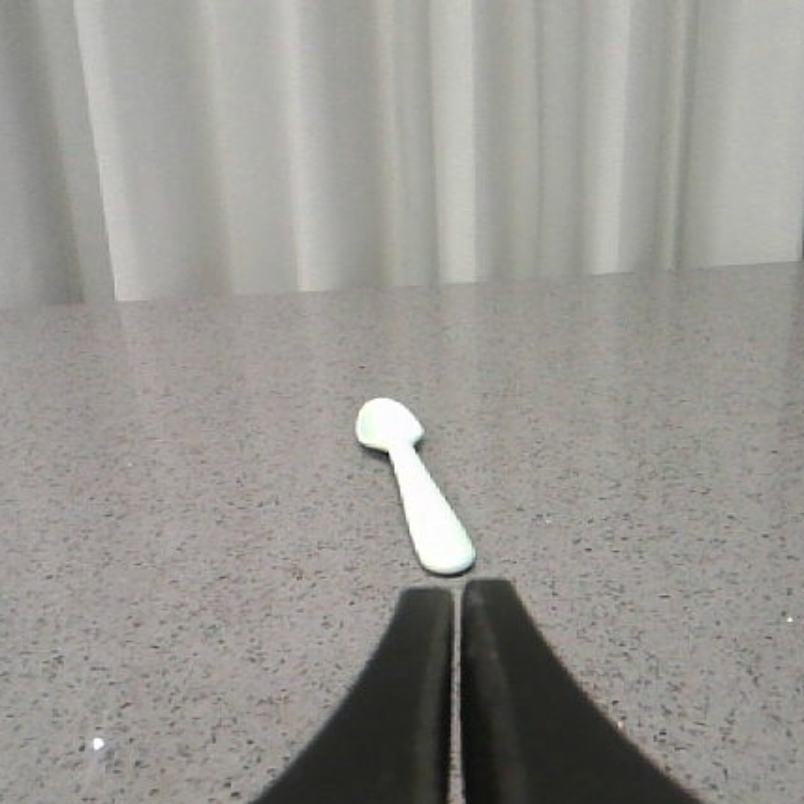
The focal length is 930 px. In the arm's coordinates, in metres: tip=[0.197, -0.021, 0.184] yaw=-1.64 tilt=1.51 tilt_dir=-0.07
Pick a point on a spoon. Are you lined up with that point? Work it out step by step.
Spoon: pixel (386, 427)
Going straight down, the gripper lands: below the picture
Offset right in the picture ≈ -0.029 m
Offset up in the picture ≈ 0.316 m
Picture right, in the arm's axes = (cos(yaw), sin(yaw)) = (cos(-1.64), sin(-1.64)) = (-0.069, -0.998)
Picture up, in the arm's axes = (-sin(yaw), cos(yaw)) = (0.998, -0.069)
Move = offset right × picture right + offset up × picture up = -0.029 × (-0.069, -0.998) + 0.316 × (0.998, -0.069) = (0.317, 0.007) m
Goal = tip + move = (0.197, -0.021) + (0.317, 0.007) = (0.514, -0.014) m
Length of the move = √(0.317² + 0.007²) = 0.317 m
Lined up (within 0.02 m)? 0.317 ≥ 0.02, so no
